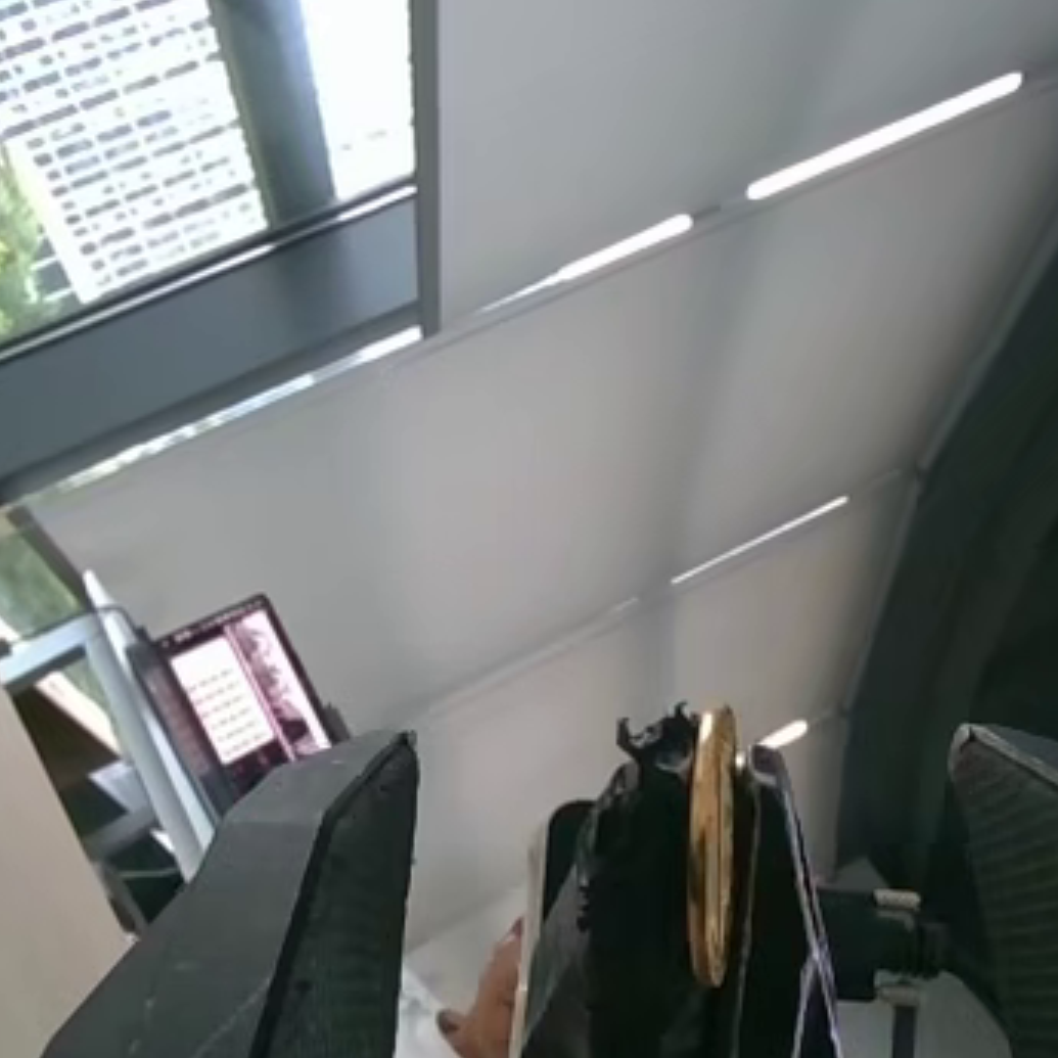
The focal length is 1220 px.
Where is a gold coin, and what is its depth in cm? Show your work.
Location: (709, 820)
Opposite edges: (705, 982), (716, 710)
Size in the image = √((716 − 705)² + (982 − 710)²) = 272 px
Physical size ≈ 2.6 cm
Depth = focal length × physical size / size in the image = 1220 × 2.6 / 272 = 11.7 cm
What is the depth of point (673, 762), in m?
0.122
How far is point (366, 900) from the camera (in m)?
0.086
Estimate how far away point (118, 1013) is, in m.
0.067
